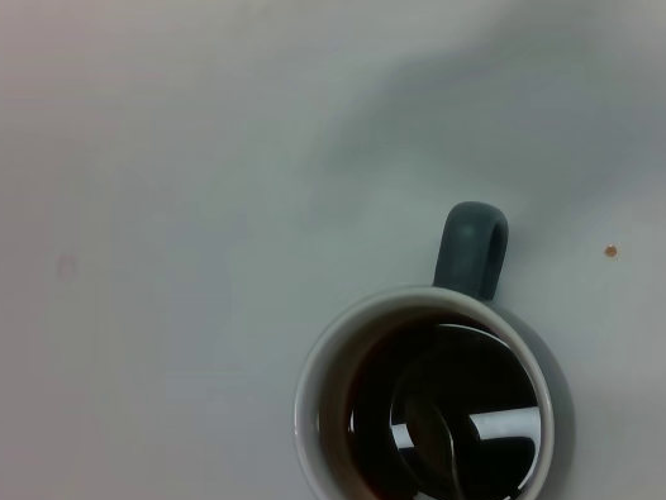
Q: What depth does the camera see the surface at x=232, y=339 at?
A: 347 mm
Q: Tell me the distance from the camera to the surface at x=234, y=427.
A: 338 mm
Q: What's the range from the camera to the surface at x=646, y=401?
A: 297 mm
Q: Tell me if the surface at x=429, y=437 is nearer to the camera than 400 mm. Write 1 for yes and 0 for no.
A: 1
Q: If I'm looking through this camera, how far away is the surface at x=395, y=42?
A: 356 mm
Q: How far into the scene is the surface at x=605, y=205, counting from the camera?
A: 316 mm
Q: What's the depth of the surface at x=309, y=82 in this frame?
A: 363 mm
